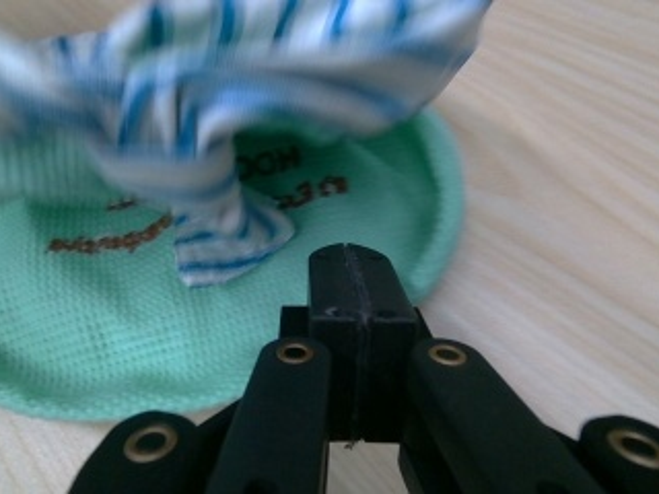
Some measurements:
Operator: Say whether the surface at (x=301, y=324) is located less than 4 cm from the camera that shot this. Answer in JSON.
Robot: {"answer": false}
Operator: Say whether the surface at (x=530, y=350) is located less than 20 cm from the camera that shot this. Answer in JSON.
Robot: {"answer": true}
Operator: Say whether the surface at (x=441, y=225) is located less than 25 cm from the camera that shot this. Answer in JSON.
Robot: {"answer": true}
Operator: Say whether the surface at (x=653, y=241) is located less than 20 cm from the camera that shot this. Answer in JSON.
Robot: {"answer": true}
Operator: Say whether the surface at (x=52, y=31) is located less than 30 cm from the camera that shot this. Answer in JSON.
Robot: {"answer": true}
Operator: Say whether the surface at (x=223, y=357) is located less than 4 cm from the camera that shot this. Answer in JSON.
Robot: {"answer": false}
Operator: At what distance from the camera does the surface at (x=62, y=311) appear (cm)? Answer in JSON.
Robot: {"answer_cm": 10.8}
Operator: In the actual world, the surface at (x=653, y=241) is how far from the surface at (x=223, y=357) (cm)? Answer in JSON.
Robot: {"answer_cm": 12.9}
